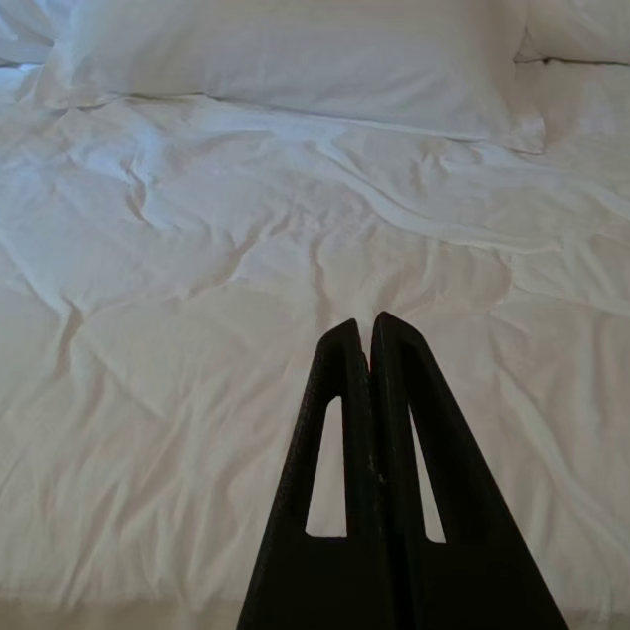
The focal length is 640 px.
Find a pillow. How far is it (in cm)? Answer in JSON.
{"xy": [381, 61], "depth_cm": 93.6}
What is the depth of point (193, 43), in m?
0.984
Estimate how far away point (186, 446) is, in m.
0.519
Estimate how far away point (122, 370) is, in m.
0.585
